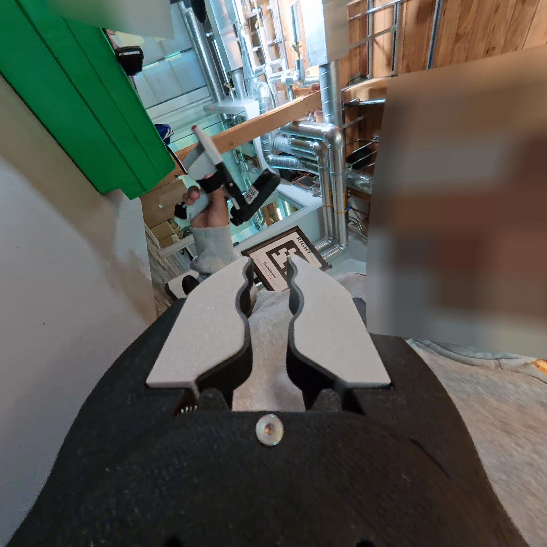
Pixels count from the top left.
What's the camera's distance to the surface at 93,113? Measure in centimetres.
That's 25 cm.

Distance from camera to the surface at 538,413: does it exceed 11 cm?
Yes.

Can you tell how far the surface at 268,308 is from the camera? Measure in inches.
15 in.

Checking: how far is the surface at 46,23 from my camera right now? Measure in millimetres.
Somewhere near 209 mm.

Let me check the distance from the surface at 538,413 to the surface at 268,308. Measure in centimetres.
31 cm

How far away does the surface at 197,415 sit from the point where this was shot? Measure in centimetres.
It's about 5 cm away.

